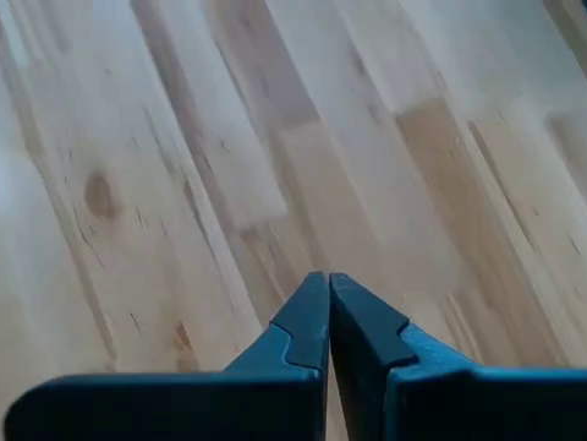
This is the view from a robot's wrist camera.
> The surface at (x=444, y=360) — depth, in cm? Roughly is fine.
6 cm.
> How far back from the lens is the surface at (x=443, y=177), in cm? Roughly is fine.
26 cm.
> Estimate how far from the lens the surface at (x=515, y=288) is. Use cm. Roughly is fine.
25 cm.
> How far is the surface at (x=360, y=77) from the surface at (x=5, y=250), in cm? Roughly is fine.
26 cm.
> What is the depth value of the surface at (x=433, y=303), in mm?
245 mm.
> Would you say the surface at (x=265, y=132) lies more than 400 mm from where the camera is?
No.
